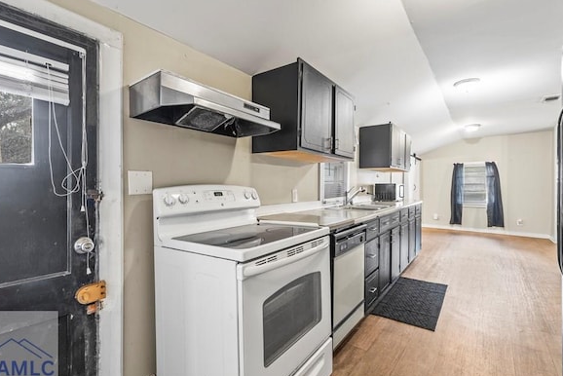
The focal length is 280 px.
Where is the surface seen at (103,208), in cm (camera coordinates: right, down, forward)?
(-84, 10, 131)

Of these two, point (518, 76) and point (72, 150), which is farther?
point (518, 76)

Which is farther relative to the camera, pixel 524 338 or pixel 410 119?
pixel 410 119

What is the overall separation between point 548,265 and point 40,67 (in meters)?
6.10

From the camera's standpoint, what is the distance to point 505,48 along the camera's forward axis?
2.60m

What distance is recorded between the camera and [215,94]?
1340mm

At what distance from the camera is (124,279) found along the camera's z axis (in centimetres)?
138

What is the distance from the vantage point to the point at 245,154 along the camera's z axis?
7.07 ft

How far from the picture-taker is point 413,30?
2312mm

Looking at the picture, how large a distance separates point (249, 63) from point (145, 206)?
1261 mm

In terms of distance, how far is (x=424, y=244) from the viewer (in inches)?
217

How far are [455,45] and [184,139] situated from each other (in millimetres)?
2569

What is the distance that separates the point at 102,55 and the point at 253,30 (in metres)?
0.89

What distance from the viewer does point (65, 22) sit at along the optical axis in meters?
1.18

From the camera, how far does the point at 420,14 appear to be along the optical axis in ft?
6.83

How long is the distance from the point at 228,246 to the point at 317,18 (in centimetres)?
157

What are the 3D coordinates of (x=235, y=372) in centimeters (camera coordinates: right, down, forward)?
(-19, 75, 110)

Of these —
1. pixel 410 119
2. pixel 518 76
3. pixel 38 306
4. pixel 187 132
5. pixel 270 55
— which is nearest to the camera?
pixel 38 306

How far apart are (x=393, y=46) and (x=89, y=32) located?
2.28 m

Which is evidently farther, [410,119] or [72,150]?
[410,119]

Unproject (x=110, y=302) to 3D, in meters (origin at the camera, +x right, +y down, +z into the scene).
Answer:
(-0.82, 0.55, 1.32)

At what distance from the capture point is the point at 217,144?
1.91 m

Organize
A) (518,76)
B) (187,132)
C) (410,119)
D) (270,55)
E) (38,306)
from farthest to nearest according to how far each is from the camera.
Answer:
(410,119) > (518,76) > (270,55) > (187,132) > (38,306)
